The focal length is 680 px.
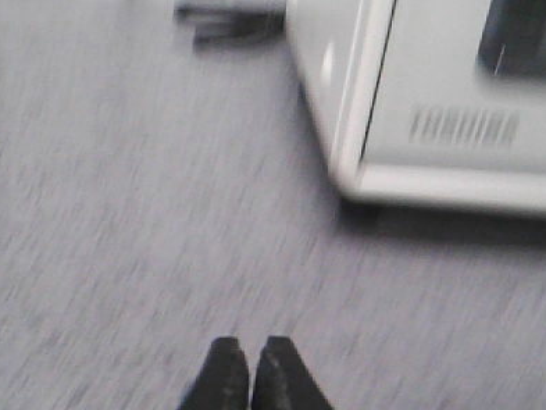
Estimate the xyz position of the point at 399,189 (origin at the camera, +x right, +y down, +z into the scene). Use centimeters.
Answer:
(4.6, -0.6, 25.3)

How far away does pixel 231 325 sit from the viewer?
22.7 centimetres

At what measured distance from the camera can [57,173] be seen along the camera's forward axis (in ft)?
0.984

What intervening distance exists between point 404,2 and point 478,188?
71 mm

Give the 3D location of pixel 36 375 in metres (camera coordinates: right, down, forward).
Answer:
(-0.068, 0.049, 0.198)

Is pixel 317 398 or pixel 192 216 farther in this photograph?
pixel 192 216

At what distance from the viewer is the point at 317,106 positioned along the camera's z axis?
0.301m

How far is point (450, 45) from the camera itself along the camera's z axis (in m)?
0.235

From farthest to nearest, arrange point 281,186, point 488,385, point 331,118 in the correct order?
point 281,186 > point 331,118 > point 488,385

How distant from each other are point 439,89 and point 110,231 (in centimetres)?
13.4

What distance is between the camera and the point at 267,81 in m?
0.434

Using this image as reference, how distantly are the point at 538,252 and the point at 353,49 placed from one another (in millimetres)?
120

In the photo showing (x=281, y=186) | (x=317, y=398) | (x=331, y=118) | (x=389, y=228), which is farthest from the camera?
(x=281, y=186)

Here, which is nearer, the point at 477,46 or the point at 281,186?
the point at 477,46

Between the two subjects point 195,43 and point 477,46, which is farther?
point 195,43

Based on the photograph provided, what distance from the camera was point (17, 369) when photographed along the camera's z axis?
19.9 cm

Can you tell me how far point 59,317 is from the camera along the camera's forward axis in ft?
0.722

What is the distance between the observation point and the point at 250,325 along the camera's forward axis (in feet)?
0.748

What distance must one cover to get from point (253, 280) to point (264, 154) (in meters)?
0.105

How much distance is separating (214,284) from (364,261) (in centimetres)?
6.2

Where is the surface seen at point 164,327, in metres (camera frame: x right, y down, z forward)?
(-0.035, 0.040, 0.222)

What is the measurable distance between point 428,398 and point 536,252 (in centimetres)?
10.9

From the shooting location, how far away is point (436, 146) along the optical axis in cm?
25.2
